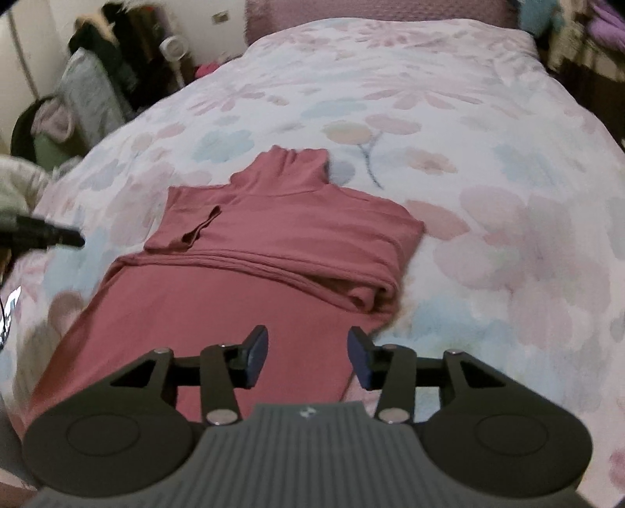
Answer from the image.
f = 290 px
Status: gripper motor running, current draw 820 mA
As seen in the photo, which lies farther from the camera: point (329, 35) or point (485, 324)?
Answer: The more distant is point (329, 35).
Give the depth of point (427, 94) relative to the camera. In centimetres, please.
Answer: The camera is 59 centimeters from point (427, 94).
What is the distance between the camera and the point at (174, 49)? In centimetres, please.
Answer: Close to 176 centimeters.
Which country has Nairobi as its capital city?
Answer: Nairobi is the capital of Kenya.
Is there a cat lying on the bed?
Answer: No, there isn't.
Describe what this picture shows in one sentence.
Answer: A black gripper is held over a bed with a pale floral cover, where a dusty-pink garment lies partly folded.
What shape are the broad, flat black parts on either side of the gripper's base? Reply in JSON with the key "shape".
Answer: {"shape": "round"}
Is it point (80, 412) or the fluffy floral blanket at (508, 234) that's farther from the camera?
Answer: The fluffy floral blanket at (508, 234) is the farther one.
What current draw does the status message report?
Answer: The reported current draw is 820 mA.
